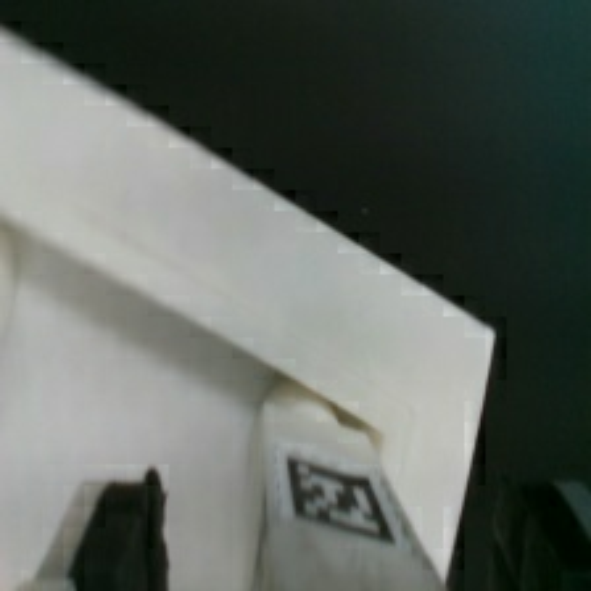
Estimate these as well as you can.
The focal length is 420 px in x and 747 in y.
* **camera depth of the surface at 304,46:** 14.6 cm.
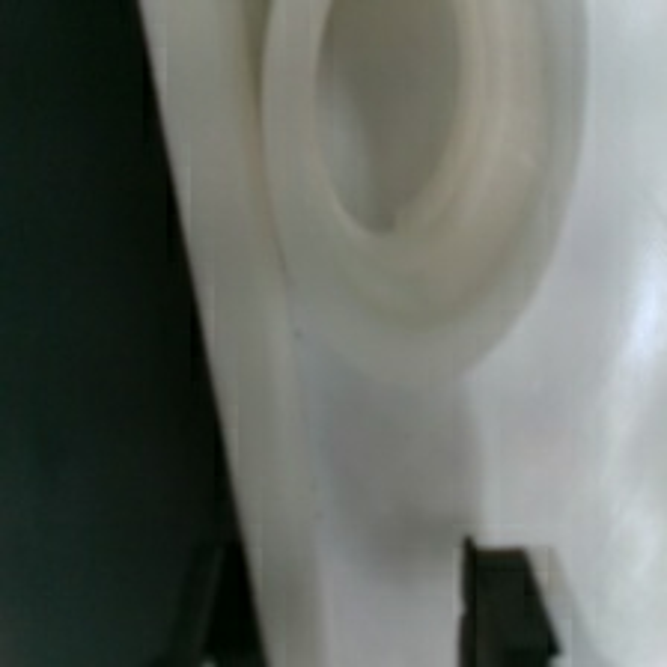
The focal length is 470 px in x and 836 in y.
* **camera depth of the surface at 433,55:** 7.5 cm.
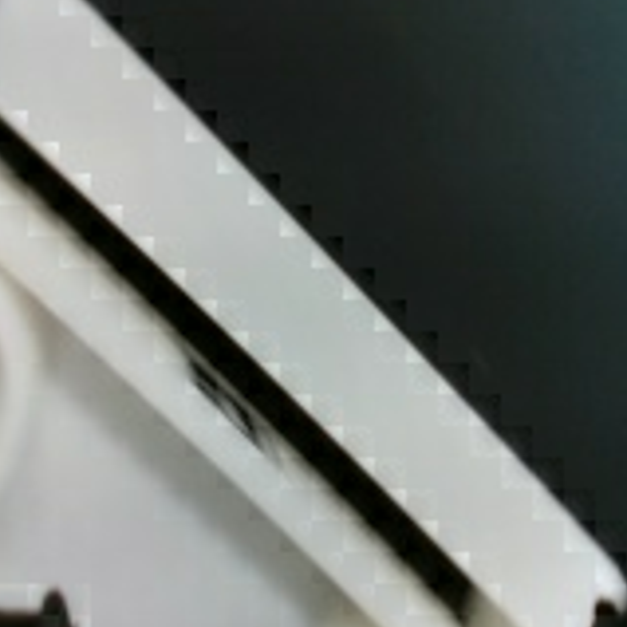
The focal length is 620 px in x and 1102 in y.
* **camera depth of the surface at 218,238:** 13.9 cm.
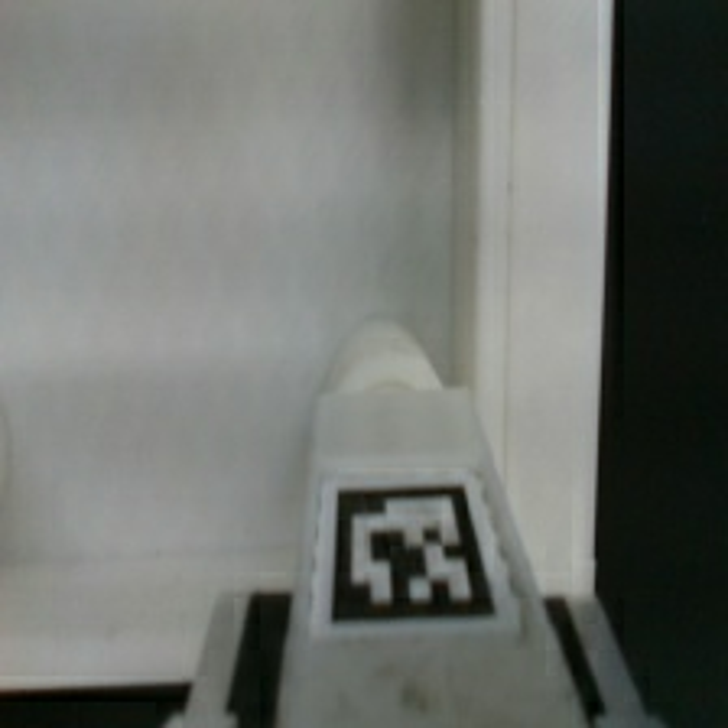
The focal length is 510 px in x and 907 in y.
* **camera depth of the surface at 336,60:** 13.0 cm.
